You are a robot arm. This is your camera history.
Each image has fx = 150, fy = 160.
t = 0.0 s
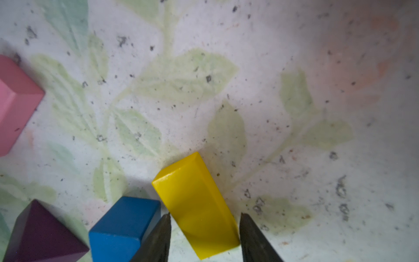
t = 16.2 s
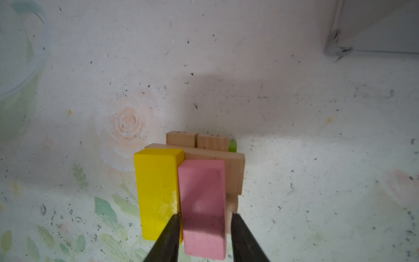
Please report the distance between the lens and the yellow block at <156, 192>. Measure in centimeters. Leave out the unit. 9.7
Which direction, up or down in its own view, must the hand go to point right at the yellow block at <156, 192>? up
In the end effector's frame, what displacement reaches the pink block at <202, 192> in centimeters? 0.1 left, 1.9 up and 0.5 forward
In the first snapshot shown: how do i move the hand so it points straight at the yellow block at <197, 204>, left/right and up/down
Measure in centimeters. 0.4 left and 1.7 up
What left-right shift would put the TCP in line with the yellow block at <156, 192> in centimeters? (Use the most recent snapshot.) 3.1 left
